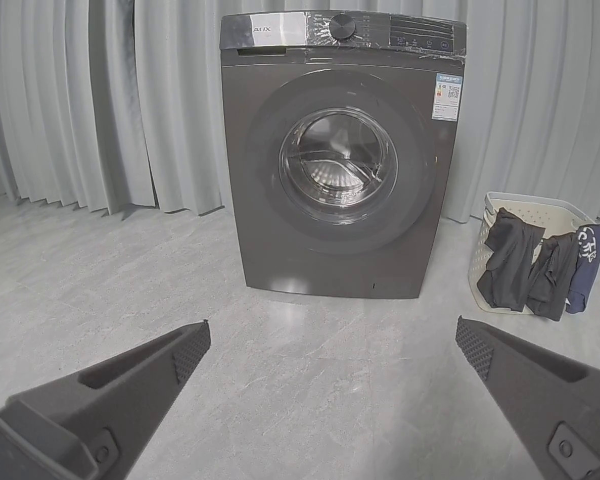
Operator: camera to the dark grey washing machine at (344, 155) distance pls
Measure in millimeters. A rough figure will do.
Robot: about 615 millimeters
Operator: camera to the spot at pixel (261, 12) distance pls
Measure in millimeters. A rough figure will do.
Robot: about 458 millimeters
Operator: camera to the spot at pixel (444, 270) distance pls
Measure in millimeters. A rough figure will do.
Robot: about 969 millimeters
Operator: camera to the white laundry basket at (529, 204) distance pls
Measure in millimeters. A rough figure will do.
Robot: about 732 millimeters
